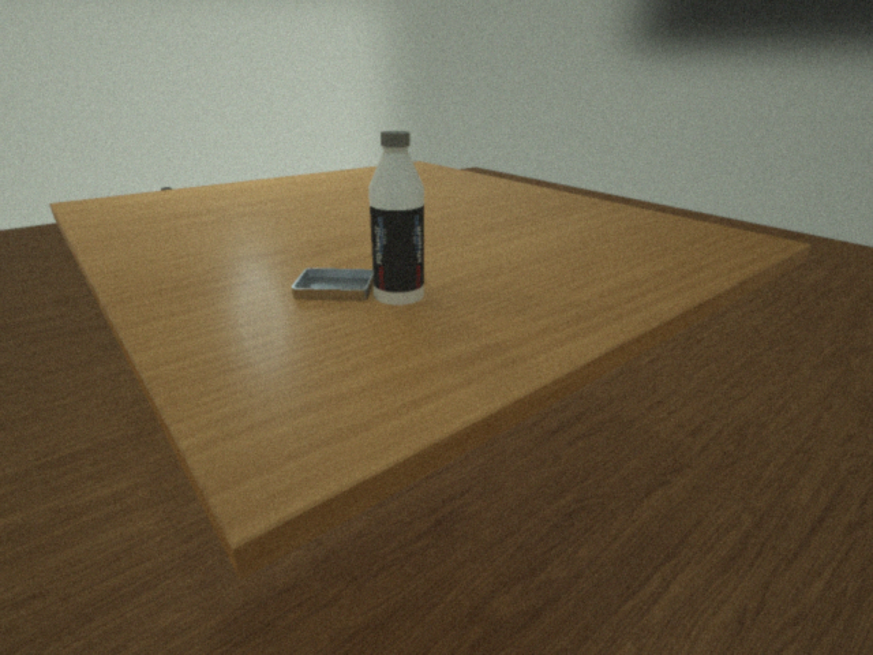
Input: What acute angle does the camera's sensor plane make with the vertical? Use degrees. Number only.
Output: 27
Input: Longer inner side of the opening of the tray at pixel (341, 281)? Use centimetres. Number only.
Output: 8
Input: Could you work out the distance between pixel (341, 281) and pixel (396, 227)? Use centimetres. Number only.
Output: 13
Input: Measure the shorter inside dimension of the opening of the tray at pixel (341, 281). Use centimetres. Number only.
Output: 6
